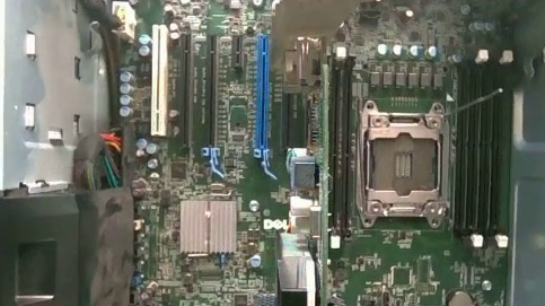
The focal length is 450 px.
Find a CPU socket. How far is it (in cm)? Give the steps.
Position in the image: (403, 149)
Opposite edges: (402, 215), (404, 113)
Apparent size = √((404 - 402)² + (215 - 113)²) = 102 px
Real size ≈ 8.3 cm
Distance from the camera = focal length × real size / apparent size = 450 × 8.3 / 102 = 36.6 cm
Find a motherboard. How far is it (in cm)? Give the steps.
Position in the image: (407, 110)
Opposite edges: (135, 146), (507, 149)
Apparent size = √((507 - 135)² + (149 - 146)²) = 372 px
Real size ≈ 30.4 cm
Distance from the camera = focal length × real size / apparent size = 450 × 30.4 / 372 = 36.8 cm
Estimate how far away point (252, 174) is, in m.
0.36
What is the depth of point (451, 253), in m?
0.37
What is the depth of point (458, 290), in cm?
36.6
